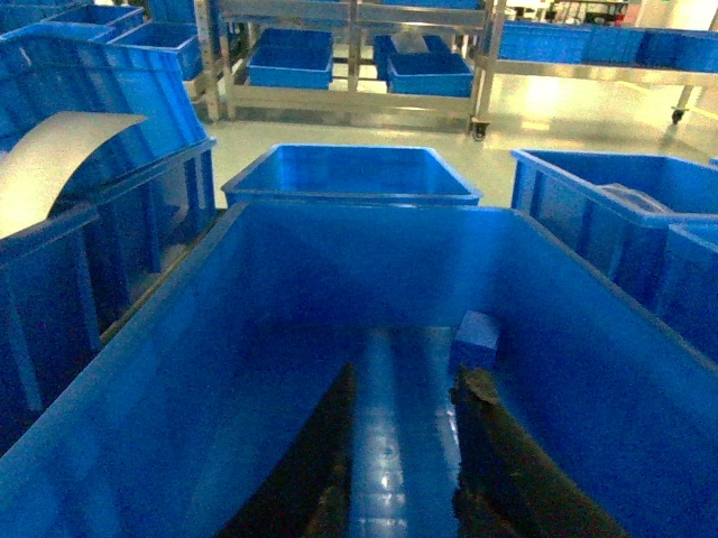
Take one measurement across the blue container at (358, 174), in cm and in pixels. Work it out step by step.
Actual size ≈ 31.5 cm
Endpoints: (238, 174), (459, 174)
Size in the image = 459 − 238 = 221 px
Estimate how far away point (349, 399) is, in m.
0.087
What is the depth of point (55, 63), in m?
0.490
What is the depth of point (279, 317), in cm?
55.0
